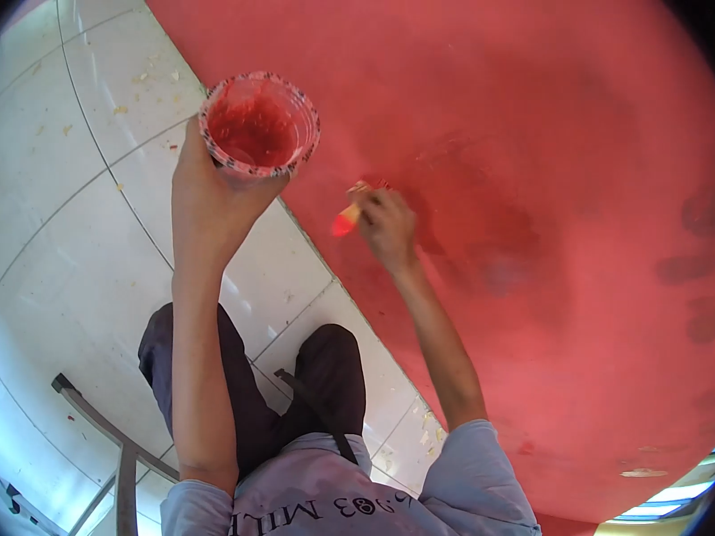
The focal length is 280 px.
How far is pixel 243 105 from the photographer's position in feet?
0.639

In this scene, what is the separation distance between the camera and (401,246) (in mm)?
383

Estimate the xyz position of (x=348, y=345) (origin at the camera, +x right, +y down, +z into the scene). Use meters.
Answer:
(-0.021, 0.189, 0.655)

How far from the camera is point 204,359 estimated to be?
0.192m

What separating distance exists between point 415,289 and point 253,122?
29.3 centimetres

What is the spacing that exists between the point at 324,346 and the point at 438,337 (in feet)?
1.025

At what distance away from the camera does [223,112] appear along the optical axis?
18.1 centimetres

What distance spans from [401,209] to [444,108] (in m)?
0.156

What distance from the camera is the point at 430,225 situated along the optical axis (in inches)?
18.28

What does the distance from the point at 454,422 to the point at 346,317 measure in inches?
19.38

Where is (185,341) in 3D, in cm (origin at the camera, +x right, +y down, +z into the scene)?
(-13.8, 5.8, 18.4)

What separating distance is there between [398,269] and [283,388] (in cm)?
48.0

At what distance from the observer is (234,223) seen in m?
0.182

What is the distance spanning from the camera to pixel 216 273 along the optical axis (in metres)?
0.185

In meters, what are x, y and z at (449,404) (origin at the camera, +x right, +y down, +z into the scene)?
(0.134, 0.194, 0.345)

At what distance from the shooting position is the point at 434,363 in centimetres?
36.5

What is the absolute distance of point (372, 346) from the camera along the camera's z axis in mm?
836

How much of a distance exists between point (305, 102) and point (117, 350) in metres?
0.595
